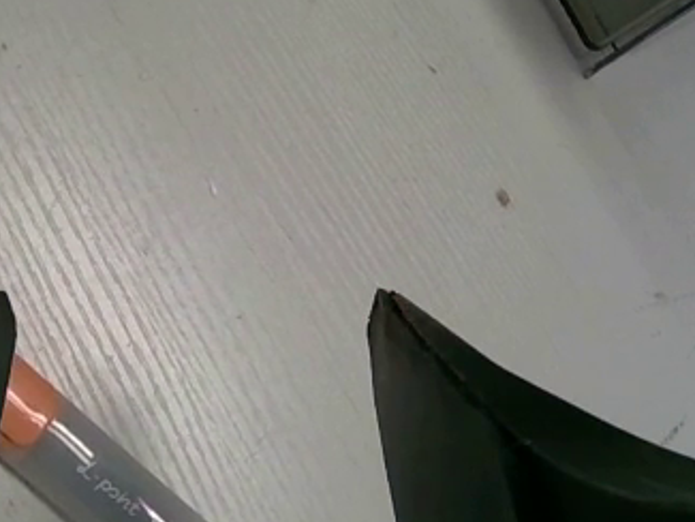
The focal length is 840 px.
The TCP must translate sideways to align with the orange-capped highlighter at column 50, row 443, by 1.7 inches to the left.
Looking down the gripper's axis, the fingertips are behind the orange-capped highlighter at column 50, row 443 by 0.6 inches.
